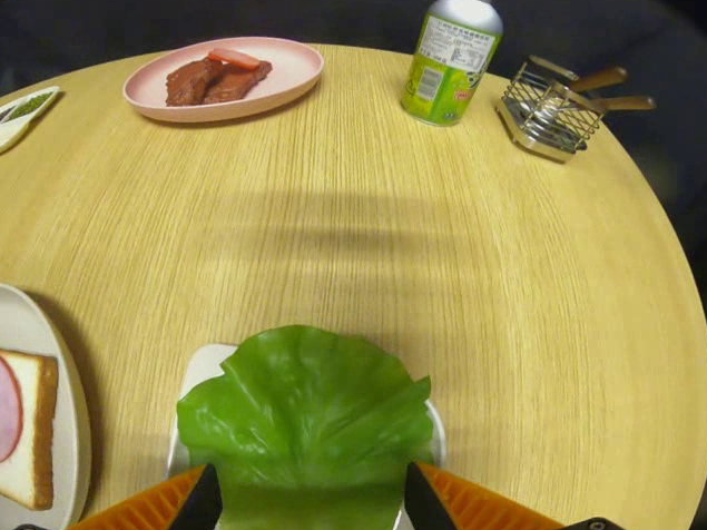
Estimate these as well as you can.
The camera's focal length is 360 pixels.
Where in the image can you see a small white tray? Write 'None' for anything that's not in the picture.
Answer: 197,369
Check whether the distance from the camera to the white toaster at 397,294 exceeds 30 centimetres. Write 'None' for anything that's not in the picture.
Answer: None
Could you estimate how much farther the surface at 303,306 is from the camera than the surface at 428,529? Roughly is fine.
Answer: Around 12 centimetres, I think.
Find the round wooden desk and give the pixel. Write 'None' for anything that's not in the picture.
Answer: 281,235
